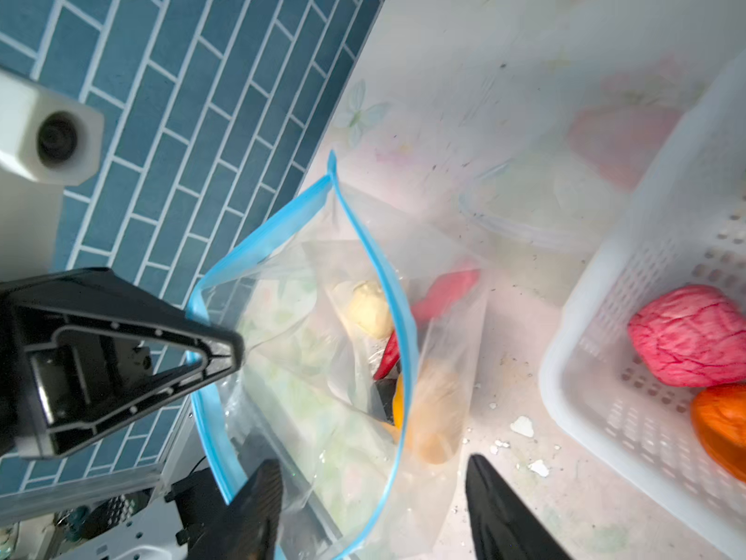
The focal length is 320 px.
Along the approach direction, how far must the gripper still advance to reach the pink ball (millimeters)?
111 mm in the pointing direction.

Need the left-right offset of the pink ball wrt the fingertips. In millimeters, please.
218 mm to the right, more or less.

